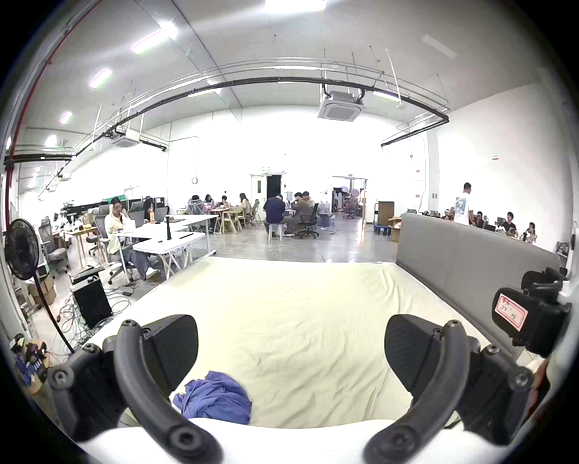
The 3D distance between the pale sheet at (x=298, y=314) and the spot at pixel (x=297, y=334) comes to 0.16 m.
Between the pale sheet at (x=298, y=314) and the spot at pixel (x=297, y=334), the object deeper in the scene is the pale sheet at (x=298, y=314).
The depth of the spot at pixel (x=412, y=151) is 6.33 m.
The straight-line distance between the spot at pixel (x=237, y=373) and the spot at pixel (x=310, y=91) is 7.58 m.
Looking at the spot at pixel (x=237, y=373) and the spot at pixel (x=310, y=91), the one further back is the spot at pixel (x=310, y=91).
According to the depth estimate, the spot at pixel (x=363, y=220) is 7.32 m from the camera.
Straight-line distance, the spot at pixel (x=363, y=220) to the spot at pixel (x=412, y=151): 4.39 m.
